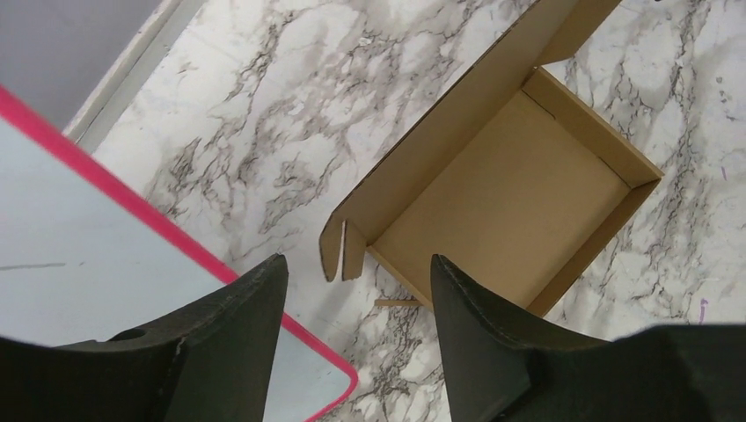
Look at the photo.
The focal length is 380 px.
Input: Tell me the along-axis distance from the gripper's tips to the box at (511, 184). Use cm. Round it.
Output: 15 cm
Input: Sideways adjustment for the box (cm)? Round it.
Output: 12 cm to the right
